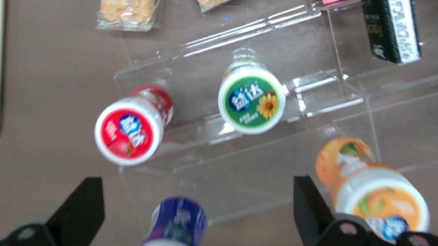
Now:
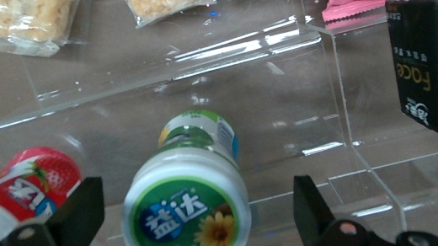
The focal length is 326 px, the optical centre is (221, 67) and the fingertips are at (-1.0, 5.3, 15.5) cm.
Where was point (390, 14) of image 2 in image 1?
out of view
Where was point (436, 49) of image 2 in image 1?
[382, 11]
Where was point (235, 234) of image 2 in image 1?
[277, 106]
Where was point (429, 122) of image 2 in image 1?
[385, 55]
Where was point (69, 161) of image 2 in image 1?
[166, 93]
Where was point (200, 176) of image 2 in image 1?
[259, 75]
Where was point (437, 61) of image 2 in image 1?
[383, 17]
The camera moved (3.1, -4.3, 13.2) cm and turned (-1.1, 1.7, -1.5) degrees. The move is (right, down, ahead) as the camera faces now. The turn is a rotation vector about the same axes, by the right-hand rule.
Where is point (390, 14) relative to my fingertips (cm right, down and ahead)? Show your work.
Same point in image 1: out of view, so can't triangulate
Depth by eye ≈ 18.9 cm
Right of the camera = (x - centre x) * depth / focal length = (390 - 221) * 18.9 / 326 = 9.8 cm
Down from the camera = (y - centre y) * depth / focal length = (14 - 67) * 18.9 / 326 = -3.1 cm
Offset = (right, down, depth) - fingertips = (9.8, -3.1, 18.9) - (-1.0, 5.3, 15.5) = (10.8, -8.4, 3.4) cm
Between the fingers? no
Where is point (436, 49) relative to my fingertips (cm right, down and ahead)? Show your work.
Same point in image 1: (382, 11)
Lens distortion: small
Without the rotation = (382, 11) rotated by (1.1, -1.7, 1.5) degrees = (372, 9)
Disparity in x = 372 - 436 = -64 px
Pixels from centre = 372 - 221 = 151 px
Depth = (focal length * move right - pixels from centre * move ahead) / disparity = (326 * 3.1 - 151 * 13.2) / (-64) = (1010.6 - 1993.2) / (-64) = -982.6 / (-64) = 15.4 cm
Right of the camera = (x - centre x) * depth / focal length = (436 - 221) * 15.4 / 326 = 10.2 cm
Down from the camera = (y - centre y) * depth / focal length = (49 - 67) * 15.4 / 326 = -0.9 cm
Offset = (right, down, depth) - fingertips = (10.2, -0.9, 15.4) - (-1.0, 5.3, 15.5) = (11.2, -6.2, -0.1) cm
Between the fingers? no
